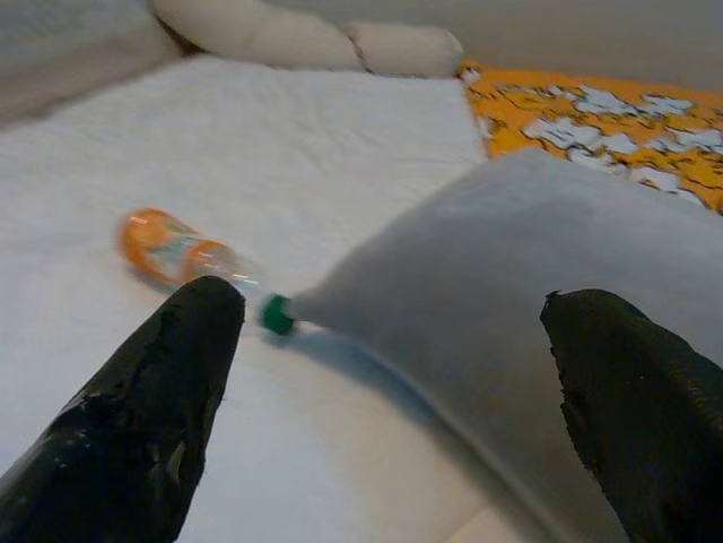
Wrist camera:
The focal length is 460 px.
Depth-wise, which is further back, the pillow at [510, 273] or the surface at [350, 166]?
The surface at [350, 166].
So which is further, the surface at [331, 364] or the surface at [621, 312]?
The surface at [331, 364].
Is it the surface at [480, 303] or the surface at [192, 289] that's farther from the camera?
The surface at [480, 303].
I'm trying to tell which is farther from the camera, the surface at [40, 334] or the surface at [165, 316].
The surface at [40, 334].
